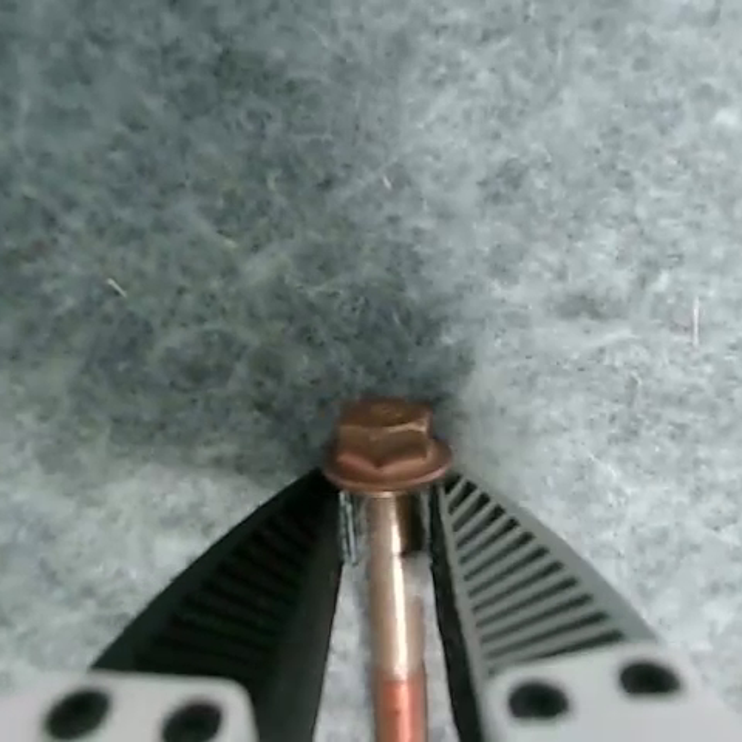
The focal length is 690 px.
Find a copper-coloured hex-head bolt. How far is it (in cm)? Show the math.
Location: (385, 449)
Edges: (333, 445), (445, 445)
Apparent span = 445 − 333 = 112 px
Physical span ≈ 1.8 cm
Depth = focal length × physical span ÷ apparent span = 690 × 1.8 ÷ 112 = 11.1 cm
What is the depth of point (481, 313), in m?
0.118
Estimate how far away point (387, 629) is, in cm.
11.6
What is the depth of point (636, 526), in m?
0.131
